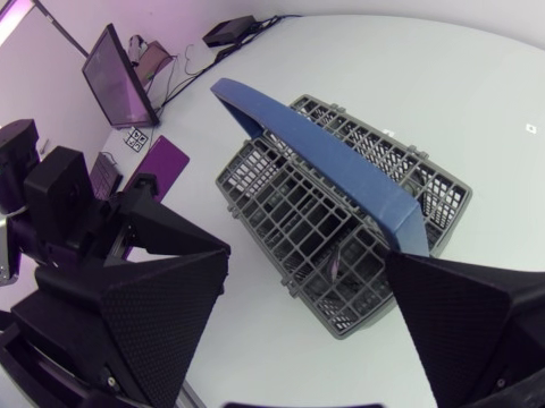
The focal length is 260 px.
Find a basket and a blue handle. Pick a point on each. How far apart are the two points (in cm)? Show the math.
Basket: pixel (311, 214), depth ≈ 21.5 cm
Blue handle: pixel (260, 113), depth ≈ 13.9 cm
Difference in the image plane ≈ 7.0 cm
Depth difference = 21.5 − 13.9 = 7.6 cm
Straight-line distance = √(difference in the image plane² + depth difference²) = √(7.0² + 7.6²) = 10.3 cm
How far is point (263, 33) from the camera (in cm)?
74.5
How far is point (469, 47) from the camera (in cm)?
38.4
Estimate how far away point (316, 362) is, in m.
0.255
